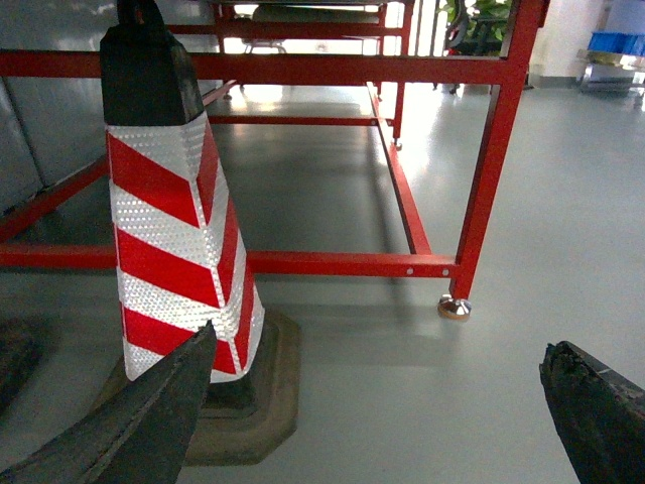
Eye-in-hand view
### Check which of point (x=162, y=209) and point (x=473, y=213) is farther from the camera.
(A) point (x=473, y=213) (B) point (x=162, y=209)
A

### Which is farther away in this picture, point (x=458, y=266) or point (x=406, y=247)?
(A) point (x=406, y=247) (B) point (x=458, y=266)
A

### Distance, point (x=473, y=213) to point (x=458, y=266)?
(A) 8 in (B) 5 in
B

### Find the distance between point (x=123, y=245) and the camera.
(A) 36 in (B) 22 in (C) 8 in (D) 13 in
B

### Is the gap between the camera and point (x=226, y=230) smaller than 10 in?
(A) Yes (B) No
B

### Would you say point (x=218, y=336) lies more than 10 in from where the camera is?
(A) Yes (B) No
A

